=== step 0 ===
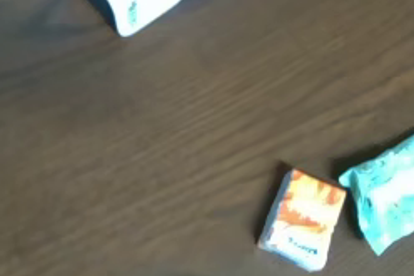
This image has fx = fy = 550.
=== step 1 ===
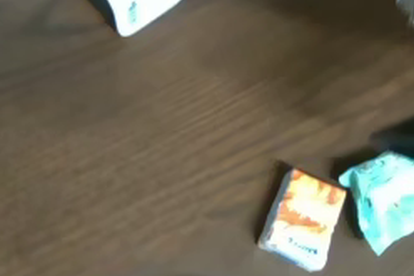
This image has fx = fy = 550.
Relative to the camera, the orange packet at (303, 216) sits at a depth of 459 millimetres.
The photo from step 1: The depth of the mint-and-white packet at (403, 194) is 488 millimetres.
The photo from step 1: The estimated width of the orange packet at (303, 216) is 57 millimetres.
